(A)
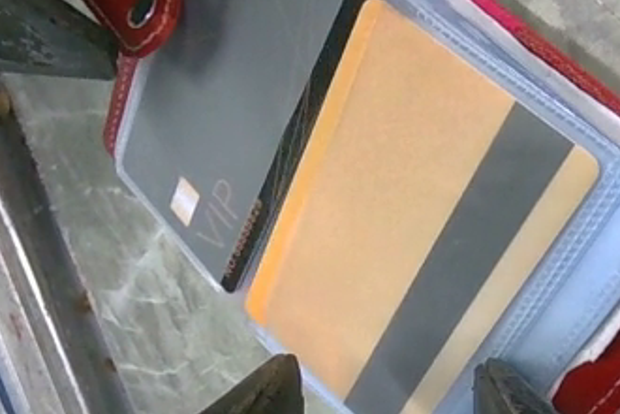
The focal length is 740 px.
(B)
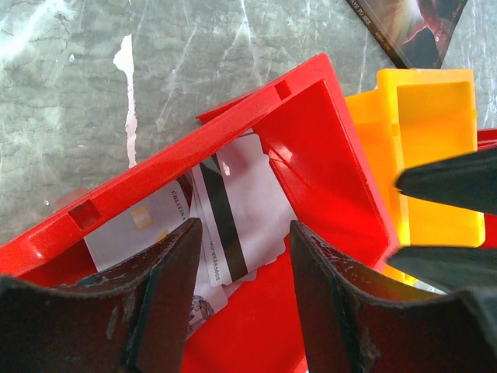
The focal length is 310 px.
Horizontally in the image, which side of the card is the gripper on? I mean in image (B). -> Right
